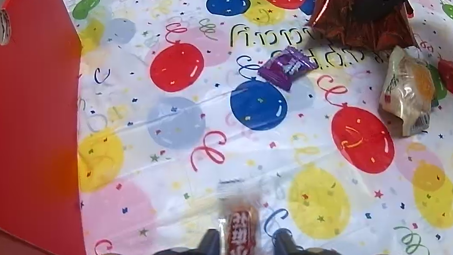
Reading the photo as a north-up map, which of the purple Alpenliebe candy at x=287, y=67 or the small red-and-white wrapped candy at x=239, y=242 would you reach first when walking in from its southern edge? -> the small red-and-white wrapped candy
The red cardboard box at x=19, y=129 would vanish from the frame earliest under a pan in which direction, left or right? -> right
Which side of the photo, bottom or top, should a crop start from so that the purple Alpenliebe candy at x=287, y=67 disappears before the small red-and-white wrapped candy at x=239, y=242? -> top
